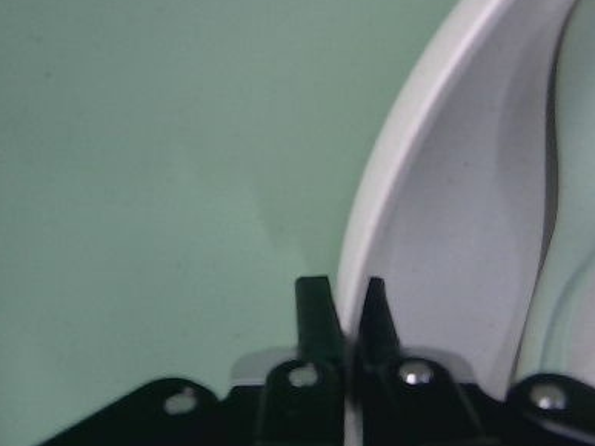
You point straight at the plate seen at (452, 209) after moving 2.9 cm to the right and 1.8 cm up.
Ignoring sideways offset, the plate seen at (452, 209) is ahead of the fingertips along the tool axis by 2.6 cm.
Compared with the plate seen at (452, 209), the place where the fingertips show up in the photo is lower.
